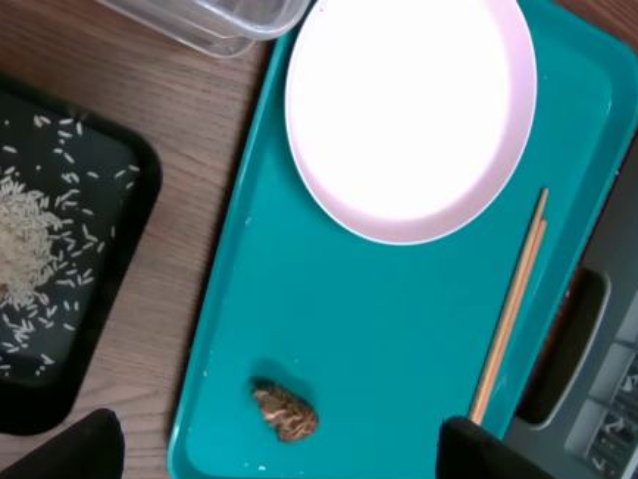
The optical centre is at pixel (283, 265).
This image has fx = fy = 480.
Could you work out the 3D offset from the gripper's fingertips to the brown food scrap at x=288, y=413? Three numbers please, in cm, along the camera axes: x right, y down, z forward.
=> (0.6, 7.2, 24.6)
